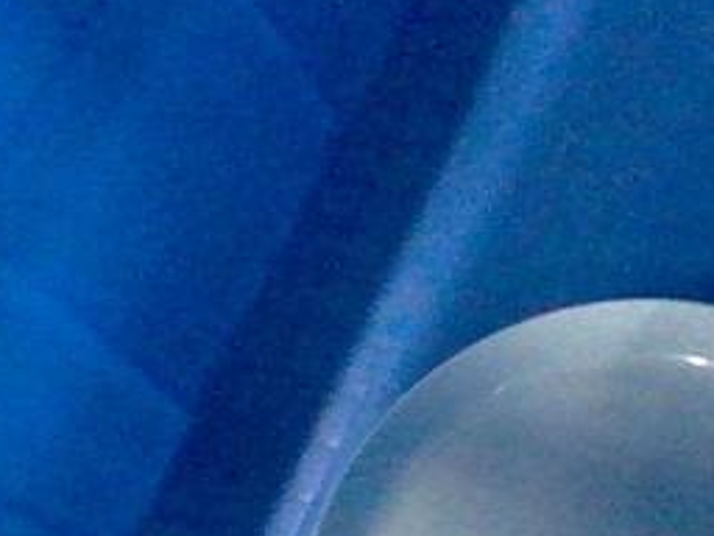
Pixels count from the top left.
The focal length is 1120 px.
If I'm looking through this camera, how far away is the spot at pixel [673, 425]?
0.345 meters
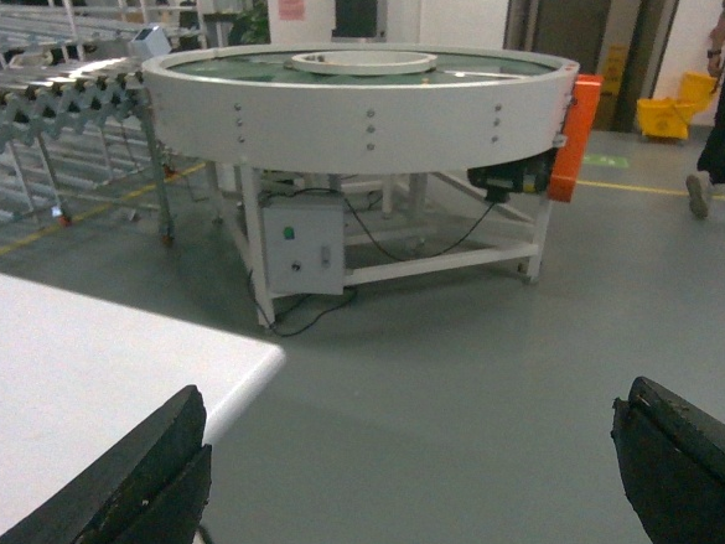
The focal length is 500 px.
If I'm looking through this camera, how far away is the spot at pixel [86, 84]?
1.821 meters
